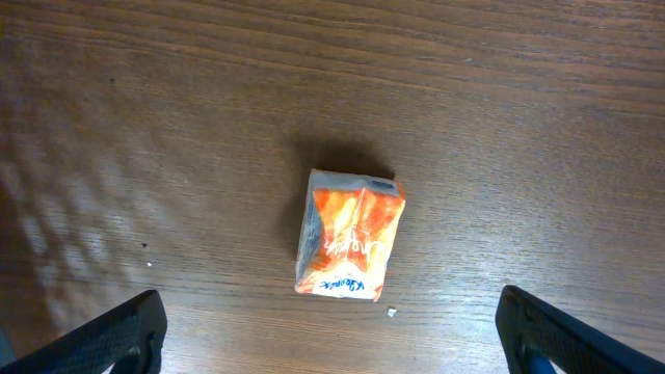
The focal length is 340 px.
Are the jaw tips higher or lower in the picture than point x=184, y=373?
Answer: higher
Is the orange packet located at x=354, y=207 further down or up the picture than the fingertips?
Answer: up
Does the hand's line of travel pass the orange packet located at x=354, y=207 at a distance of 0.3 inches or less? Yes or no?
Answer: no
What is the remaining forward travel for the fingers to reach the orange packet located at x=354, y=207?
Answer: approx. 8.2 centimeters
